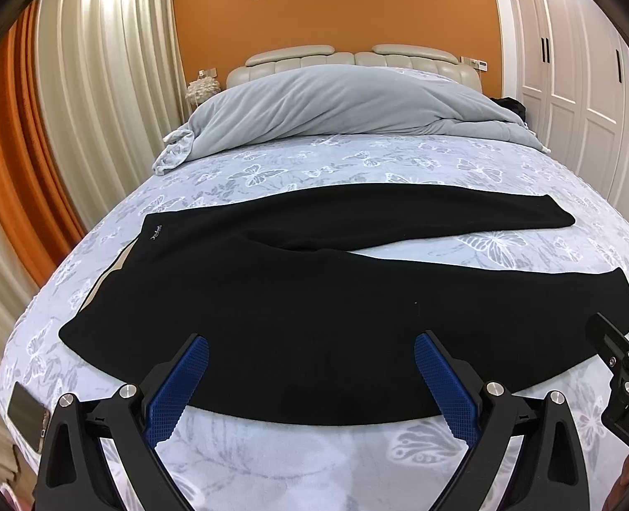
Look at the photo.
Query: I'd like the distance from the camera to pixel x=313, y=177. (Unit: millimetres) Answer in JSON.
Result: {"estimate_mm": 557}
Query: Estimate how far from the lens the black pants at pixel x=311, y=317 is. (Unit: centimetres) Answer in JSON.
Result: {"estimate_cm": 24.1}
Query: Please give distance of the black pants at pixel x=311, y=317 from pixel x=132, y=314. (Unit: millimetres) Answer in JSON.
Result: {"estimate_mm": 230}
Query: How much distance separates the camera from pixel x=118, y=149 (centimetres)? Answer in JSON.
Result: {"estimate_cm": 115.5}
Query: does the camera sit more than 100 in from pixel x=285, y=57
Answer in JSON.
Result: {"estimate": false}
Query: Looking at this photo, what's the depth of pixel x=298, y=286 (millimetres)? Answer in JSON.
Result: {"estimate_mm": 268}
